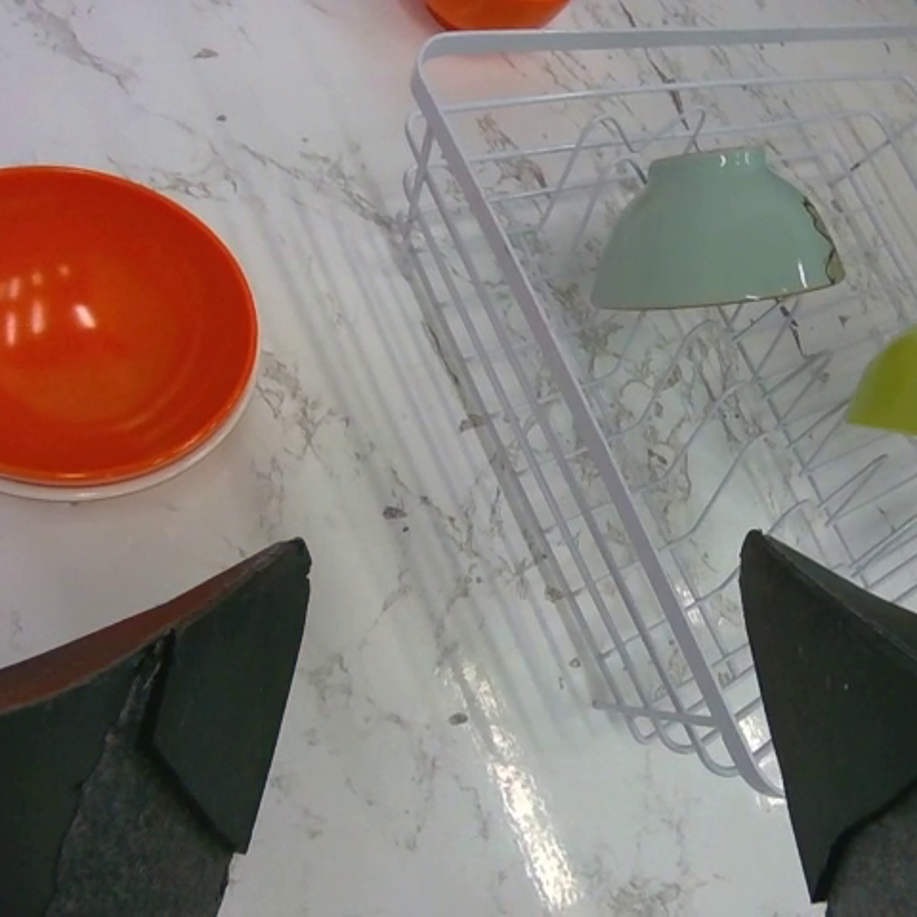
> In a horizontally flipped, selfie-style version of this photo, is the orange bowl at pixel (85, 316) on the left or right?
right
> Suppose the planner flips the frame vertically. Which side, left or right, holds the pale green bowl at pixel (717, 230)?
right
